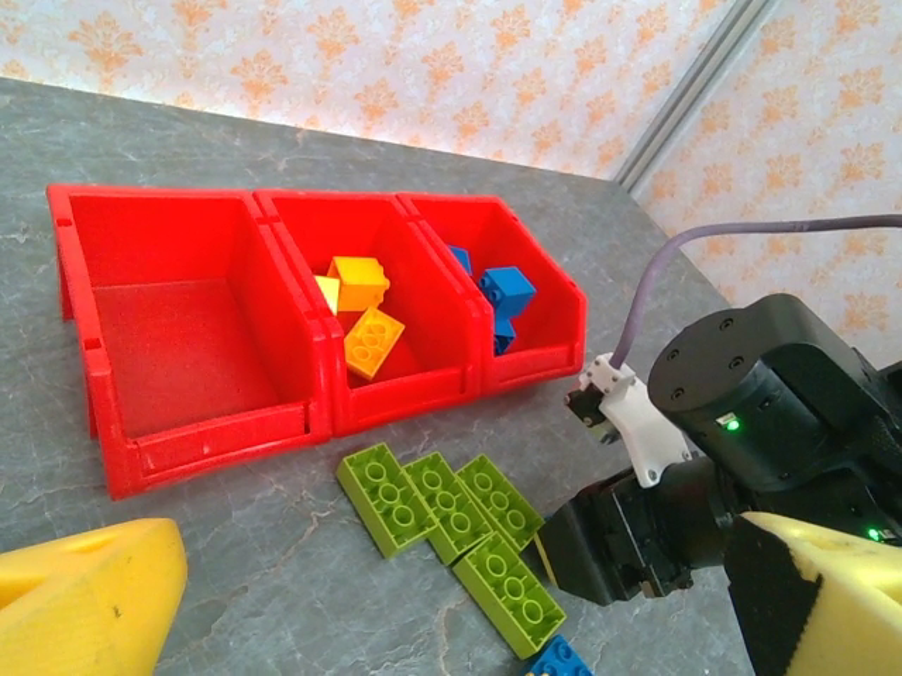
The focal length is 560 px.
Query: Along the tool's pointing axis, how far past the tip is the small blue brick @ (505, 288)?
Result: 36.0 centimeters
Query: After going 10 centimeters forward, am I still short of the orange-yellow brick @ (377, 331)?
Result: Yes
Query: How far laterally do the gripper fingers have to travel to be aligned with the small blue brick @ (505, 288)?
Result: 4.4 centimeters to the right
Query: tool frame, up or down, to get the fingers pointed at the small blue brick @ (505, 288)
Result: Down
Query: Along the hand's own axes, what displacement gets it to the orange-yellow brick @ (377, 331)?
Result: 5.7 centimeters to the left / 10.8 centimeters down / 31.6 centimeters forward
